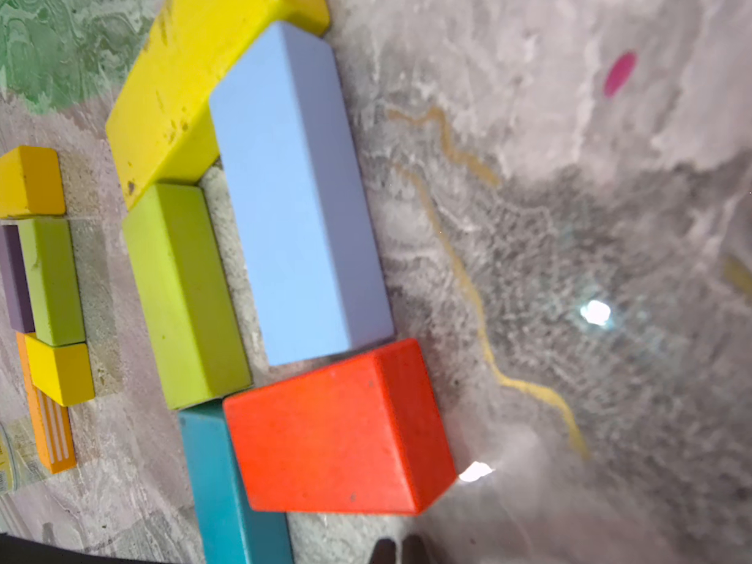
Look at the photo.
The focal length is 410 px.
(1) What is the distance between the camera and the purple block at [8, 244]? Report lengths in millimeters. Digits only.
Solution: 243
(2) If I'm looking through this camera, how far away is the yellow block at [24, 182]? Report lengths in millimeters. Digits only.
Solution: 200
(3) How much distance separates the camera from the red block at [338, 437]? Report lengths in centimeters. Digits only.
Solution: 8.5
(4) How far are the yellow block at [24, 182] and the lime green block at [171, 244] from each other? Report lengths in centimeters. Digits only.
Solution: 14.6
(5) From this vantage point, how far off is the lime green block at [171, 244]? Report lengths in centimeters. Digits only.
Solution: 12.0
